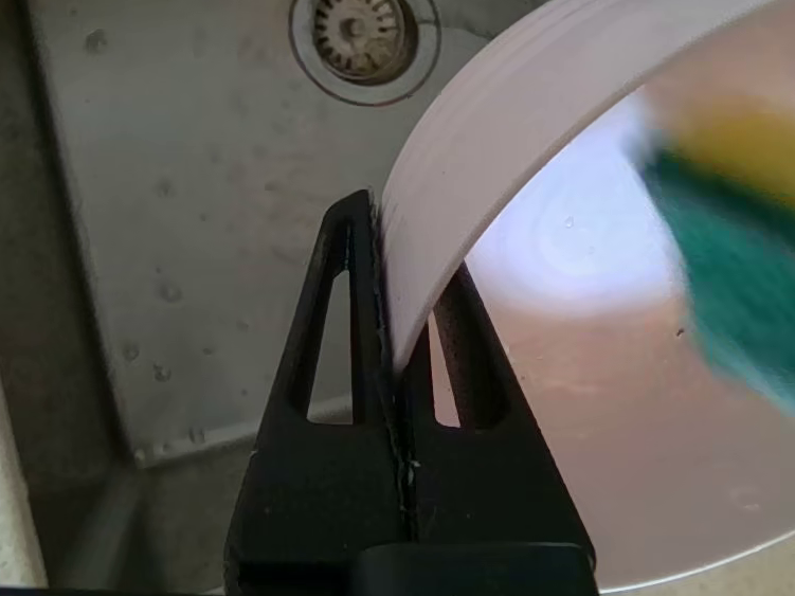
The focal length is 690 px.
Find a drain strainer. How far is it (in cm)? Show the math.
Pixel: (364, 15)
Opposite edges: (291, 22), (438, 40)
Size in the image = sqrt((438 - 291)^2 + (40 - 22)^2) = 148 px
Actual size: about 11.4 cm
Depth = focal length * actual size / size in the image = 690 * 11.4 / 148 = 53.1 cm
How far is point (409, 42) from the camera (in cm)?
52.7
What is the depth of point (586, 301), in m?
0.173
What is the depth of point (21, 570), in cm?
24.4
